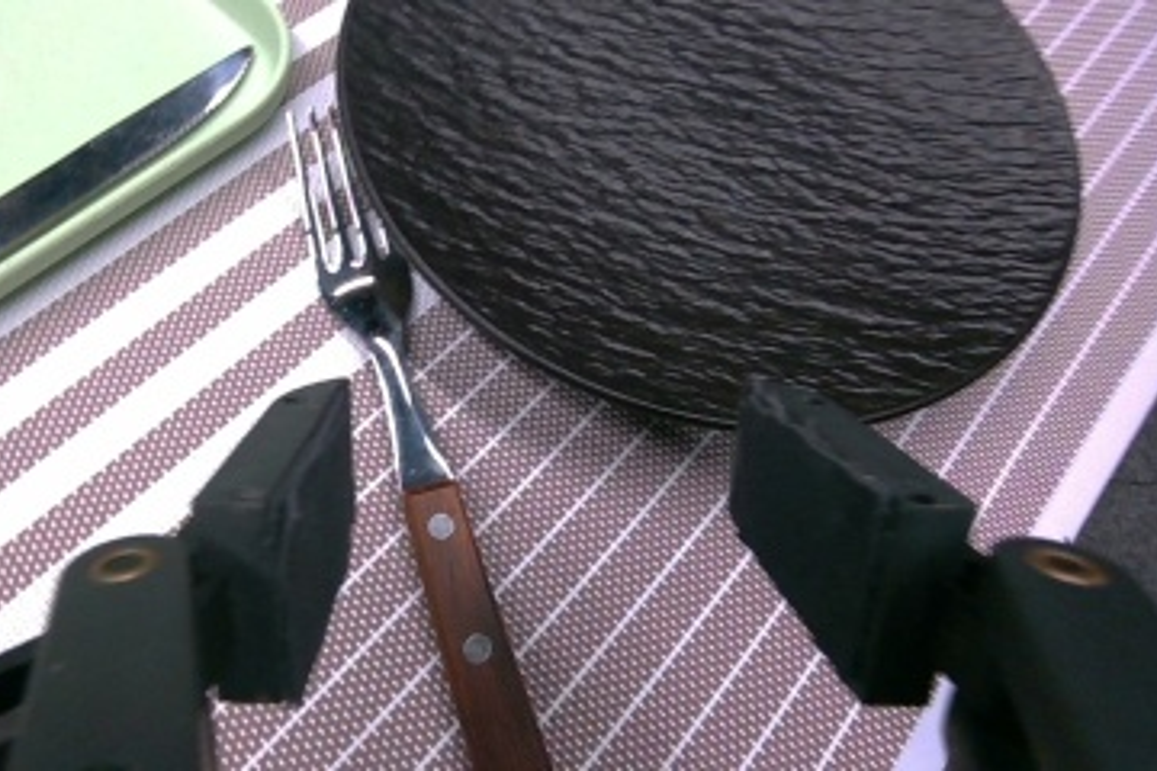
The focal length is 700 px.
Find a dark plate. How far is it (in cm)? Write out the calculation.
Location: (718, 178)
Edges: (380, 213), (1078, 213)
Size in pixels = 1078 - 380 = 698 px
Actual size ~ 18.6 cm
Distance from the camera = focal length * actual size / size in pixels = 700 * 18.6 / 698 = 18.7 cm
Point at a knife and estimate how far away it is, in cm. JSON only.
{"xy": [11, 200], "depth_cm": 18.0}
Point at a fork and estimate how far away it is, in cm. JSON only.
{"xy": [425, 496], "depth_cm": 15.7}
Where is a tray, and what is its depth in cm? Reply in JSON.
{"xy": [1, 110], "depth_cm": 19.4}
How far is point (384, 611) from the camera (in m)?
0.156
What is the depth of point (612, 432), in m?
0.178
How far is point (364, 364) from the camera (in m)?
0.178
